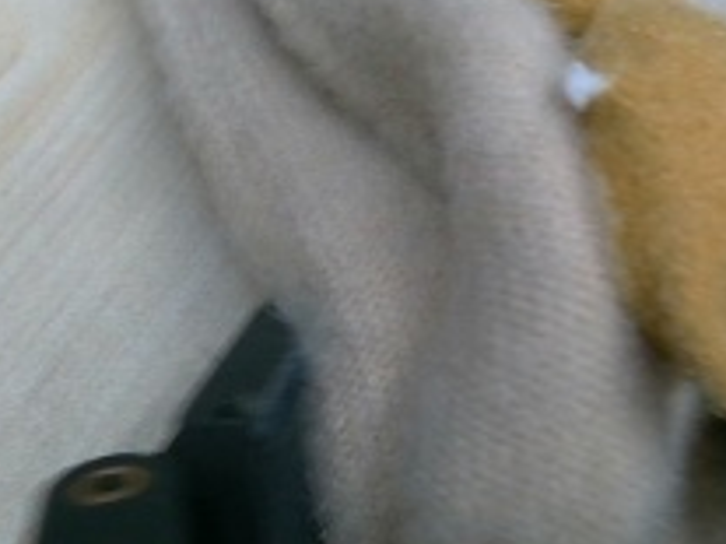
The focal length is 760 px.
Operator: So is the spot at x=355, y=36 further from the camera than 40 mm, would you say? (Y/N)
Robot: Y
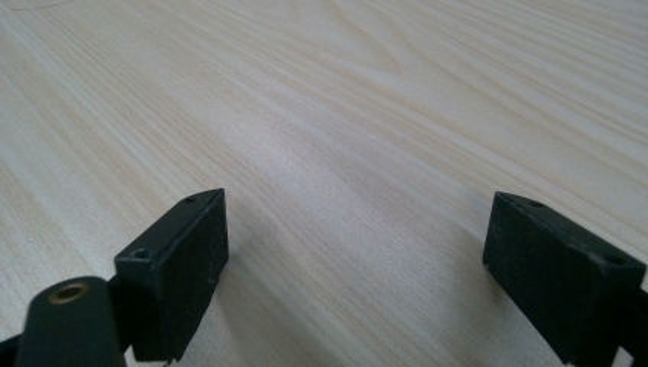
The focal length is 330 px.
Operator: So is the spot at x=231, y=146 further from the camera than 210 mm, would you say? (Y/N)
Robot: N
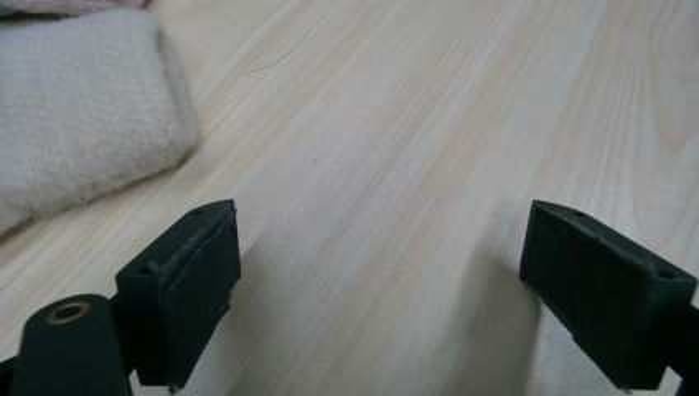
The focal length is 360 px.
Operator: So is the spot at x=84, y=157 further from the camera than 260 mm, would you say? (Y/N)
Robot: N
